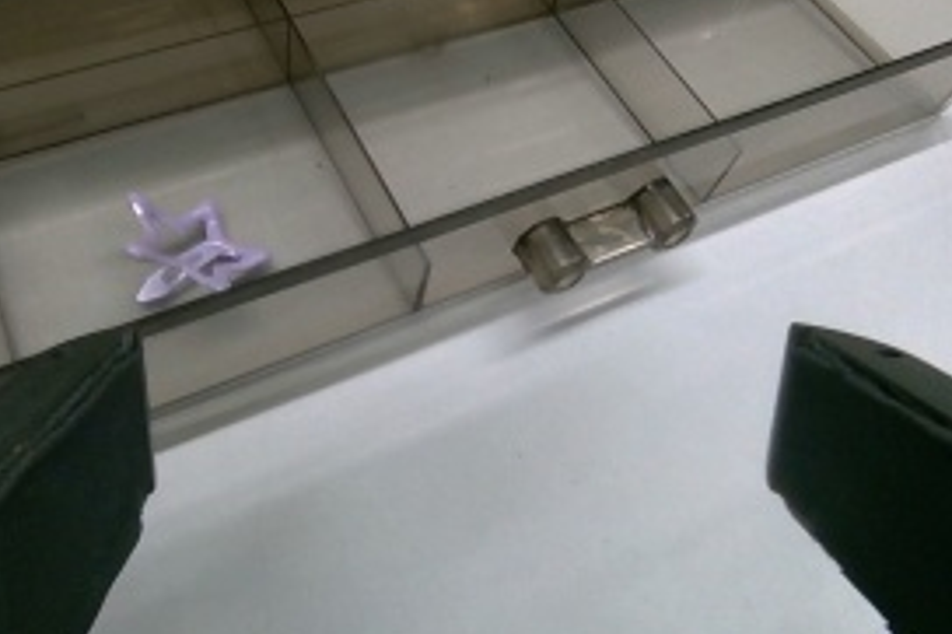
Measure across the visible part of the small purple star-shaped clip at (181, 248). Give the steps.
Actual size: about 2.7 cm
Edge pixels: (127, 248), (264, 248)
Apparent size = 264 - 127 = 137 px
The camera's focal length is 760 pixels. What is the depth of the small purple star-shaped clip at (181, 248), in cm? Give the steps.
Distance = focal length * actual size / apparent size = 760 * 2.7 / 137 = 15.0 cm
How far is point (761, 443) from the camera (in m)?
0.14
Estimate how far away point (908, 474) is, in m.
0.07
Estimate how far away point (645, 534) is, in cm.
13.2
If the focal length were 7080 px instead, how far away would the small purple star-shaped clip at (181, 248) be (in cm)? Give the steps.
Distance = focal length * actual size / apparent size = 7080 * 2.7 / 137 = 139.5 cm
